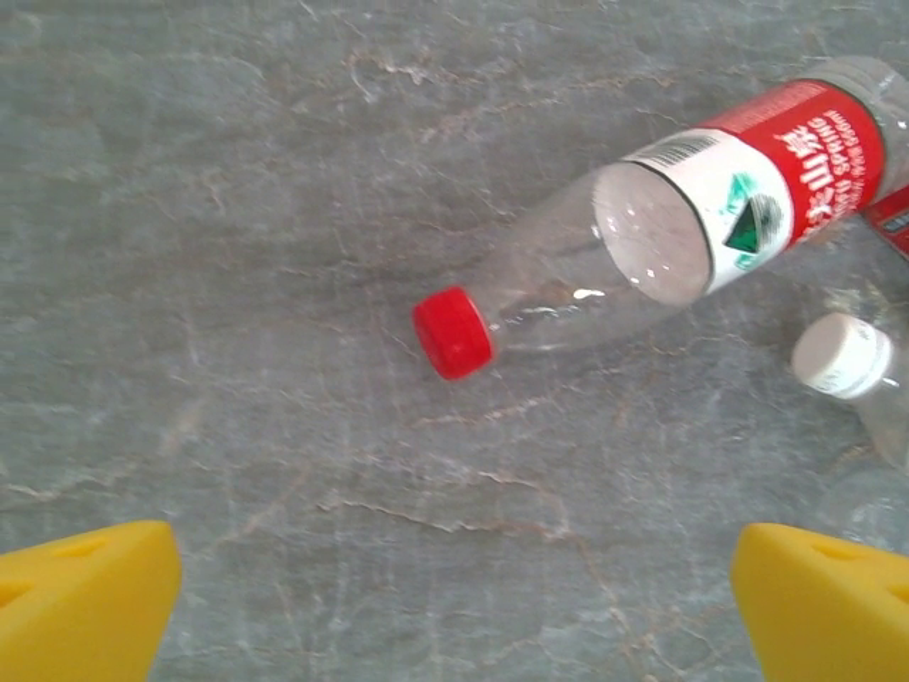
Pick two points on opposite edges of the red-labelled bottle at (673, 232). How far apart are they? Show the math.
True span ≈ 6.1 cm
Endpoints: (633, 153), (706, 295)
Span in the image = √((706 − 633)² + (295 − 153)²) = 160 px
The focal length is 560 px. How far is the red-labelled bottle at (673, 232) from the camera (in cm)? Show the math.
Distance from the camera = focal length × true span ÷ span in the image = 560 × 6.1 ÷ 160 = 21.4 cm
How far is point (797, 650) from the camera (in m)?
0.08
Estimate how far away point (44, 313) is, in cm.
22.4
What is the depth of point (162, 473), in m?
0.21
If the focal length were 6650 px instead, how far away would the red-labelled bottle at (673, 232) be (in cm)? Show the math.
Distance from the camera = focal length × true span ÷ span in the image = 6650 × 6.1 ÷ 160 = 253.5 cm
